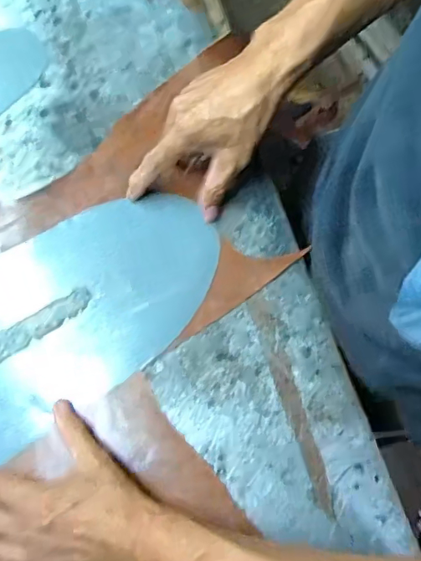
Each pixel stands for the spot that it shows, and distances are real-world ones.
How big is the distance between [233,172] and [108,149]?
0.442 feet

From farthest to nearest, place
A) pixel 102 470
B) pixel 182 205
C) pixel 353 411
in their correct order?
pixel 182 205, pixel 353 411, pixel 102 470

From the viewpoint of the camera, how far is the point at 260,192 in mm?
463

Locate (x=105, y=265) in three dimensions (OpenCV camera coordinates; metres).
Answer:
(-0.093, -0.013, 0.435)

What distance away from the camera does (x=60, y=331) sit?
418mm

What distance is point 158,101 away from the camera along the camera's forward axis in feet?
1.626

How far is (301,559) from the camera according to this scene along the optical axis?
0.950 ft

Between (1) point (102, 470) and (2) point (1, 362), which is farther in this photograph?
(2) point (1, 362)

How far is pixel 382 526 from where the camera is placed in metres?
0.375

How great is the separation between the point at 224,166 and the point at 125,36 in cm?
20.9

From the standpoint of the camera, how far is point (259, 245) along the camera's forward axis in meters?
0.449

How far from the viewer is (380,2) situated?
365 millimetres

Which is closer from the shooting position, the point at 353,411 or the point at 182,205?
the point at 353,411

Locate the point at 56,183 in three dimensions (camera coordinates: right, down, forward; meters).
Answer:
(-0.146, -0.091, 0.469)

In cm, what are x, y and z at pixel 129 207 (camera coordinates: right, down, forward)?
(-7.5, -6.7, 45.6)

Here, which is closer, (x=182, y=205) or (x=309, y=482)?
(x=309, y=482)

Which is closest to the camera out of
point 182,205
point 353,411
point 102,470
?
point 102,470

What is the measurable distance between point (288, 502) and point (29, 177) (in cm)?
37.1

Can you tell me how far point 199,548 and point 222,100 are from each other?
0.323 metres

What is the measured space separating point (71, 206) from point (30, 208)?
0.122 ft

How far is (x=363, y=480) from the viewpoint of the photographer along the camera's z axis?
1.272ft

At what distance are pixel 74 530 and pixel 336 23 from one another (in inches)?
15.77

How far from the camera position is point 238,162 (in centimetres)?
41.7
